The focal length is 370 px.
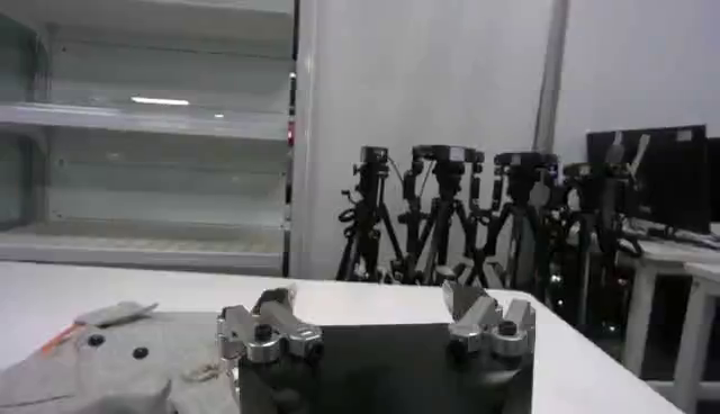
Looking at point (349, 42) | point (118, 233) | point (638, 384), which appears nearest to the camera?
point (638, 384)

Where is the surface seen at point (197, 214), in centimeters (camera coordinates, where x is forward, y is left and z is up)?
(139.7, 62.8, 0.0)

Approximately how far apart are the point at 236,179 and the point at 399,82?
811 mm

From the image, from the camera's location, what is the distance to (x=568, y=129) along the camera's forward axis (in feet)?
5.719

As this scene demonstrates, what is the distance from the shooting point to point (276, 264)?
3.393ft

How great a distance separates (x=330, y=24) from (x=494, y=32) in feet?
2.402

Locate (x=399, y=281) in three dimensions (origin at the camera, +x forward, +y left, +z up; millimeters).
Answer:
(1227, -117, -222)

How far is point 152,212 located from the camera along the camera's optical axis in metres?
1.382

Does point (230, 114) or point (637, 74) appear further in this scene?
point (637, 74)

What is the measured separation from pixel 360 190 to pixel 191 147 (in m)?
0.661

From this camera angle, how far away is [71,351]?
0.376 m

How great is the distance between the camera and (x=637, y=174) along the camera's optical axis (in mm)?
1430

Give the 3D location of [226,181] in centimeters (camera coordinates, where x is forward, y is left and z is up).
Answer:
(139.3, 51.6, 12.2)

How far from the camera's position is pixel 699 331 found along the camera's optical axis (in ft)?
3.293

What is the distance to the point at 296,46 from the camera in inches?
35.40

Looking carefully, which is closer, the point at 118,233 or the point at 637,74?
the point at 118,233

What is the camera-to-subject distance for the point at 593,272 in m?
1.253

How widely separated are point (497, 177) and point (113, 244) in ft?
4.427

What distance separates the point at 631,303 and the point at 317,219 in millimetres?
1196

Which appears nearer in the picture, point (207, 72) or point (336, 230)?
point (207, 72)

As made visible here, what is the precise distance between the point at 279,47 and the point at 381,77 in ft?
1.517

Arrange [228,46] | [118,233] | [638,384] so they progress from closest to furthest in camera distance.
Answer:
[638,384]
[118,233]
[228,46]

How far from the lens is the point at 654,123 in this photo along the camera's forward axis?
5.816 ft
